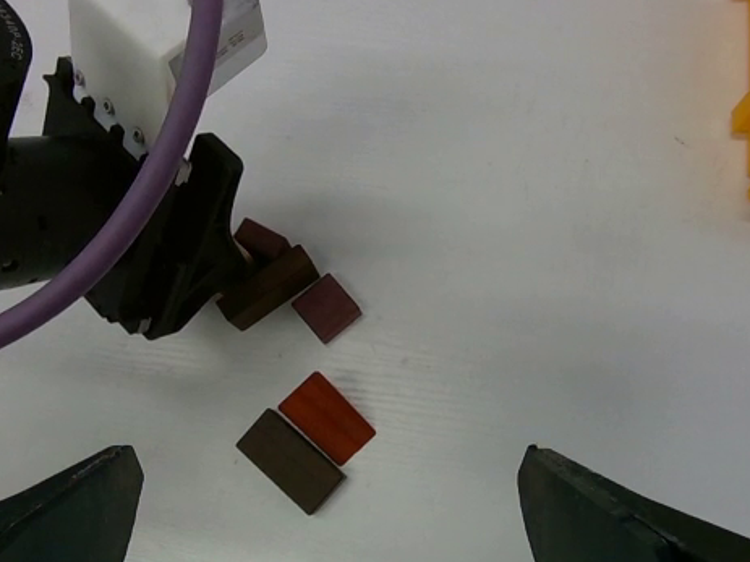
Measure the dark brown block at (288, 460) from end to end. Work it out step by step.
True span ≈ 5.9 cm
Edges: (252, 426), (328, 496)
Span in the image = √((328 − 252)² + (496 − 426)²) = 103 px
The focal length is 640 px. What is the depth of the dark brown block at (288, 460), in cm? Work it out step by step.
Distance from the camera = focal length × true span ÷ span in the image = 640 × 5.9 ÷ 103 = 36.7 cm
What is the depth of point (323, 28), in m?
0.416
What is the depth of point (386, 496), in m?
0.361
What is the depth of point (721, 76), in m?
0.367
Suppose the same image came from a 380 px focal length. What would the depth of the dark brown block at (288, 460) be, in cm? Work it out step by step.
Distance from the camera = focal length × true span ÷ span in the image = 380 × 5.9 ÷ 103 = 21.8 cm
